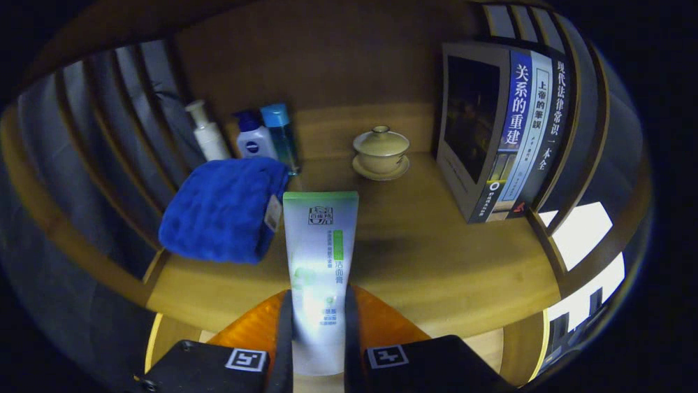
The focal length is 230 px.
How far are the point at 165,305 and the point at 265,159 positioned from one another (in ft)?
0.982

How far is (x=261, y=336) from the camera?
0.076 m

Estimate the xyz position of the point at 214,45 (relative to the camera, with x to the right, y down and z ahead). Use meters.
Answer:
(-0.231, -0.321, 0.272)

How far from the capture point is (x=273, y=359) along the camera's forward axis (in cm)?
6.0

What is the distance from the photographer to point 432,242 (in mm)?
283

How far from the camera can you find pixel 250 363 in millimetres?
50

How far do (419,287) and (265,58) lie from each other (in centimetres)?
46.1

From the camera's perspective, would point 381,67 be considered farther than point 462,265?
Yes

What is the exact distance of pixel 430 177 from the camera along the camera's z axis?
0.396 m

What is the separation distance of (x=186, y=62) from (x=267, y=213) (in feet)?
1.257

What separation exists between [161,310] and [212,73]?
468 mm

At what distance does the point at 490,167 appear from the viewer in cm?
23.0

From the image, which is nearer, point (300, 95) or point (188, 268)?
point (188, 268)

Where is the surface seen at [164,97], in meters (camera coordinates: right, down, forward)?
(-0.310, -0.202, 0.262)

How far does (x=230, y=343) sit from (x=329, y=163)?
1.371 ft

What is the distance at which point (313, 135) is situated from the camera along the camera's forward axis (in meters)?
0.440

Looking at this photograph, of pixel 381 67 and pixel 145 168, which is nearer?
pixel 145 168

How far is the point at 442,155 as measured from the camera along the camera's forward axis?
1.294 feet

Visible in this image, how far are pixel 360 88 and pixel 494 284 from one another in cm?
40.5

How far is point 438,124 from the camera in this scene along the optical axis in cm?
42.5

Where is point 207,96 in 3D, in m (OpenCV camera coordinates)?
(-0.272, -0.231, 0.348)
